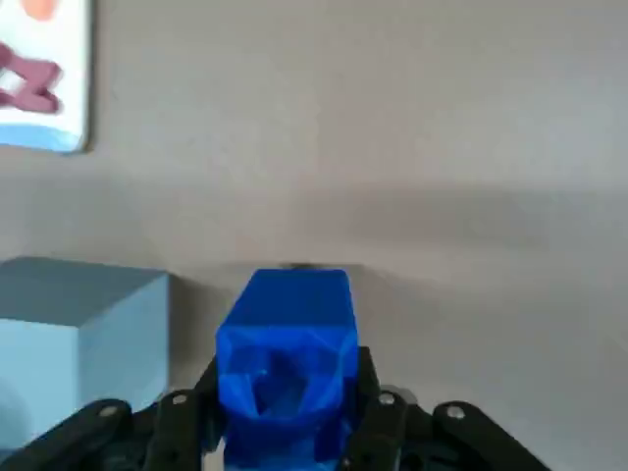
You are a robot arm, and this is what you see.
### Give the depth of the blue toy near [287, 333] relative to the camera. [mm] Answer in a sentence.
It's about 117 millimeters away.

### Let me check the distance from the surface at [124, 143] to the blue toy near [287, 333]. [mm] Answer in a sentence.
I'd say 154 millimeters.

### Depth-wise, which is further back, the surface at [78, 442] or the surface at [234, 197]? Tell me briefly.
The surface at [234, 197], I'd say.

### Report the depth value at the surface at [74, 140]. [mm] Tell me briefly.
Around 204 millimeters.

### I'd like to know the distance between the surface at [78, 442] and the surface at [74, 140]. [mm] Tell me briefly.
Roughly 170 millimeters in a straight line.

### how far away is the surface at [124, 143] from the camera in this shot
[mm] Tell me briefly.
About 206 millimeters from the camera.

